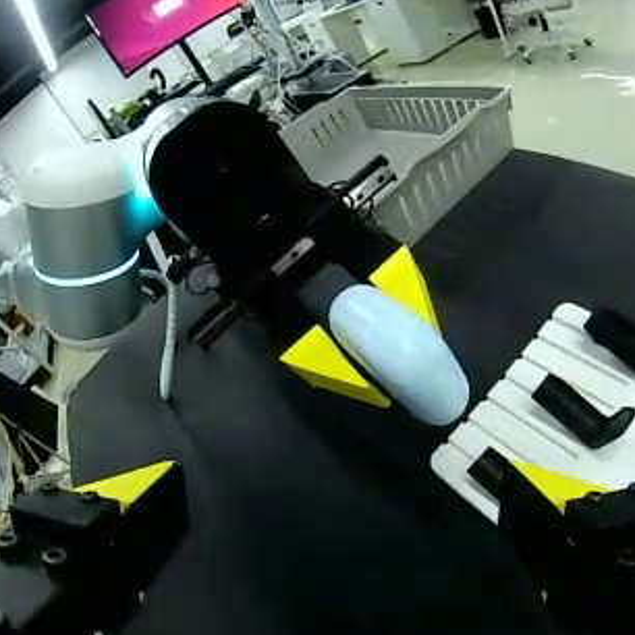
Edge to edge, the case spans one inch.
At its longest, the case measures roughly two inches.
